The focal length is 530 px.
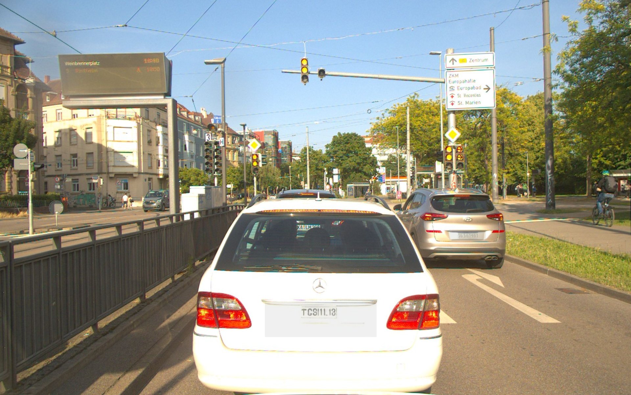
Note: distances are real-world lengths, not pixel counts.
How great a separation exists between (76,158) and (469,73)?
228 feet

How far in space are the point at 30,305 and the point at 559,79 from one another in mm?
23549

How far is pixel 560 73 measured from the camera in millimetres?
22413

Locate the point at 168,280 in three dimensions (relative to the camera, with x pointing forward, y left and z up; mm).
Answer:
(7305, 2100, -1125)

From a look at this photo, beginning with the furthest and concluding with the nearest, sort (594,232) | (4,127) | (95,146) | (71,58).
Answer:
1. (95,146)
2. (4,127)
3. (594,232)
4. (71,58)

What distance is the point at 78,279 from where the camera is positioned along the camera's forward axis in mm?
4588

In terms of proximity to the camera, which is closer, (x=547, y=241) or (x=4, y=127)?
(x=547, y=241)

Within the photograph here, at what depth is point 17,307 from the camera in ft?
11.8

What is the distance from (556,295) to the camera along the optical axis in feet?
27.2

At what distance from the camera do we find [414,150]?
68.0 m

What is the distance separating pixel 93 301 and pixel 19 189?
2201 inches

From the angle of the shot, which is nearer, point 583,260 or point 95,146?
point 583,260

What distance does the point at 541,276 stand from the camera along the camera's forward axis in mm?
10132

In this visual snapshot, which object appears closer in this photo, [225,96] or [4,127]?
[225,96]

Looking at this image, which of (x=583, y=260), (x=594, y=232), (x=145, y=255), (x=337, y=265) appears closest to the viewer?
(x=337, y=265)

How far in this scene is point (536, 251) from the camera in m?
12.4

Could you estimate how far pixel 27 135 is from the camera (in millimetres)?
40996

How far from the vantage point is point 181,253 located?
27.2 feet

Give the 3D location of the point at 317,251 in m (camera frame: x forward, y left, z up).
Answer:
(3.39, 0.02, -0.35)

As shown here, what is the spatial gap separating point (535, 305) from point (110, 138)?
240ft

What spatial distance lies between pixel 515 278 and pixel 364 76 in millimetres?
11073

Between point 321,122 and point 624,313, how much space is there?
171 ft

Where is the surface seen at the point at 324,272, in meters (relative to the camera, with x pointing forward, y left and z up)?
(3.31, -0.02, -0.46)
